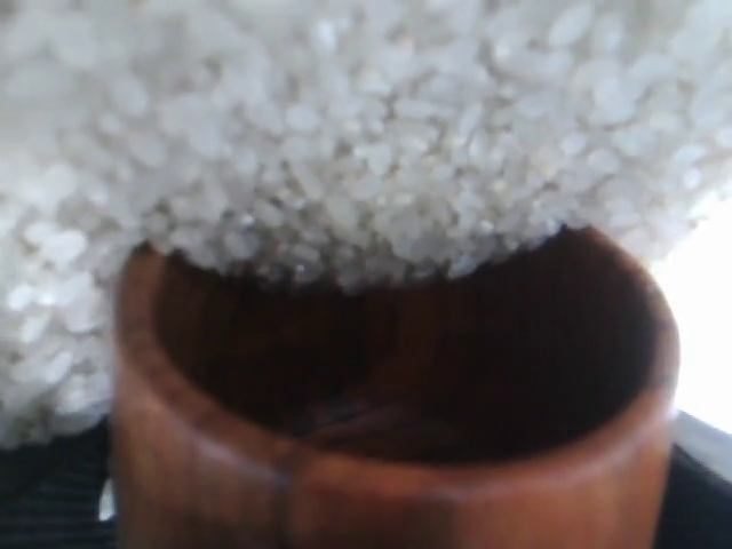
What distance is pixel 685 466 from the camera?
0.074 meters

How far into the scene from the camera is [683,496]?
7.5 centimetres
